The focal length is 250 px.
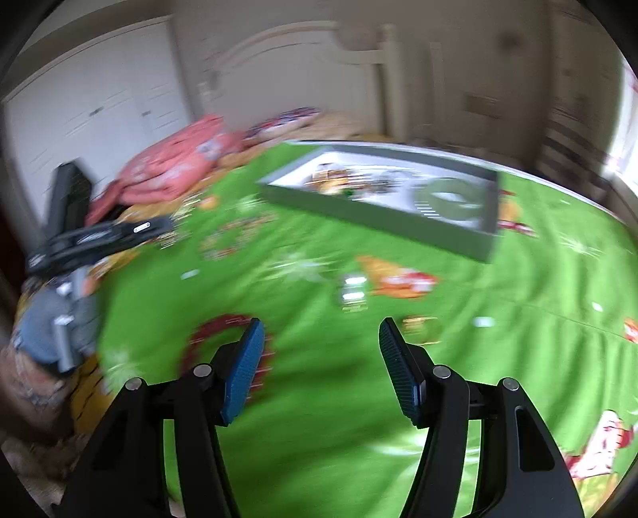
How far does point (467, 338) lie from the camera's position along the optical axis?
0.138 metres

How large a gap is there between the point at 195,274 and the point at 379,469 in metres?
0.239

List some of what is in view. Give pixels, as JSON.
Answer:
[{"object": "red bracelet", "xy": [207, 339]}]

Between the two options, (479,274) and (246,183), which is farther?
(246,183)

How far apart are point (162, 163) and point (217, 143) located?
33.4 cm

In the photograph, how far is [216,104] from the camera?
1466mm

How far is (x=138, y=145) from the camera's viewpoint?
4.921ft

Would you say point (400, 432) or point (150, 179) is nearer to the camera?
point (400, 432)

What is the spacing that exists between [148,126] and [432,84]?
2.160 metres

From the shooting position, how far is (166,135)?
5.496 ft

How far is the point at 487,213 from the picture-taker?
22.7 cm

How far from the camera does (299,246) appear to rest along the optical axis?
0.240m

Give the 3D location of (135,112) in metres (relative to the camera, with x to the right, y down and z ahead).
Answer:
(-1.581, -1.292, 1.340)

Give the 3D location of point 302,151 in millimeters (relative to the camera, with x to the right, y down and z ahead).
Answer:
(-39, -240, 487)

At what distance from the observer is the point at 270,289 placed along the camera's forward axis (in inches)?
8.00

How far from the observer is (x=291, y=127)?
0.930 m

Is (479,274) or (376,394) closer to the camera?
(376,394)

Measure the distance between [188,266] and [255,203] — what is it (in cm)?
13.4
